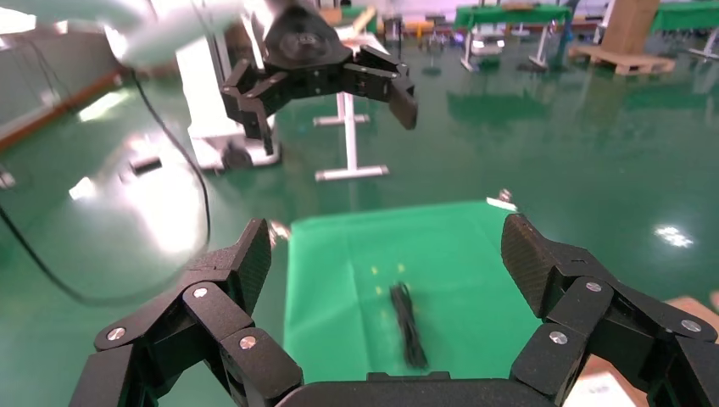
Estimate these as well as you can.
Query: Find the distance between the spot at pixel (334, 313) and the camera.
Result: Approximately 27.7 in.
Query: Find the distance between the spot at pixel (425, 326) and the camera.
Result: Approximately 26.7 in.
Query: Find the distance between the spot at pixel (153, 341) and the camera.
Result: Approximately 3.5 in.
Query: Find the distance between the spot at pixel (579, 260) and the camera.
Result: Approximately 4.4 in.
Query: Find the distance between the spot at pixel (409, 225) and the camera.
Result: Approximately 36.2 in.
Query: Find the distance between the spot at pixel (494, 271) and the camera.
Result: Approximately 31.1 in.
